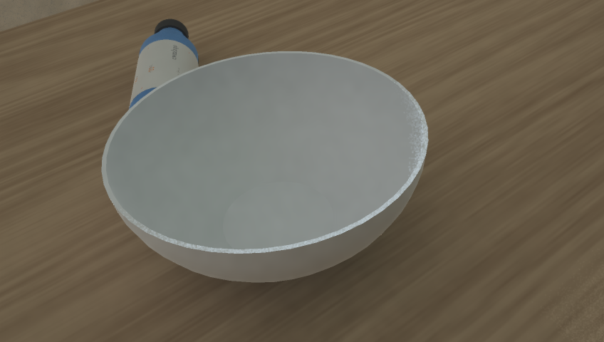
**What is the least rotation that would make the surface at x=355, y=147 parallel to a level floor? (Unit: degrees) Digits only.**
47

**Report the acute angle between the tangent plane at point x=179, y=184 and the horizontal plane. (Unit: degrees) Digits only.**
47

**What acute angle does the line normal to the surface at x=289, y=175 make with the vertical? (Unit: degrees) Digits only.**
35

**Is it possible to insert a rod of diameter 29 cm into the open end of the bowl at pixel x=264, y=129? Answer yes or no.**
no

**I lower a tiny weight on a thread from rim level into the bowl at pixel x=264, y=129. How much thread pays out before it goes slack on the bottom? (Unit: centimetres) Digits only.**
7

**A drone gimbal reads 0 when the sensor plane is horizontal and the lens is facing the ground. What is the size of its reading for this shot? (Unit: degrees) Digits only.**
49

